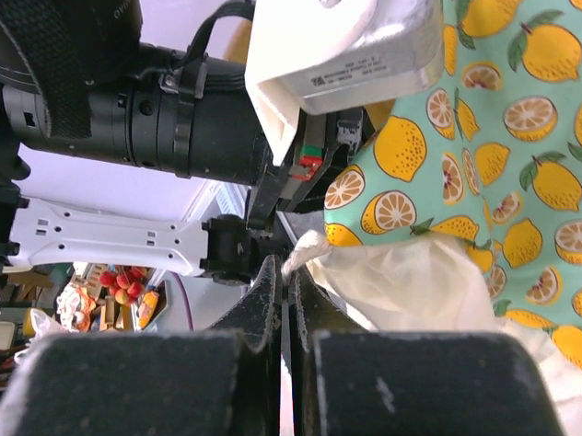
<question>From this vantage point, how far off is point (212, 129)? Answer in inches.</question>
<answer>About 6.1 in.</answer>
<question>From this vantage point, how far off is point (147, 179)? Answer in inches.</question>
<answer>About 29.1 in.</answer>
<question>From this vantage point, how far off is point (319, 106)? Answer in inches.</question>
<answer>About 4.2 in.</answer>
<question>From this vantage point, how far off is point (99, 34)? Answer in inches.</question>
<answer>About 4.4 in.</answer>
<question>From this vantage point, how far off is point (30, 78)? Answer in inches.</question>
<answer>About 4.7 in.</answer>
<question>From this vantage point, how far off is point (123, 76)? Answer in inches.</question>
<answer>About 5.6 in.</answer>
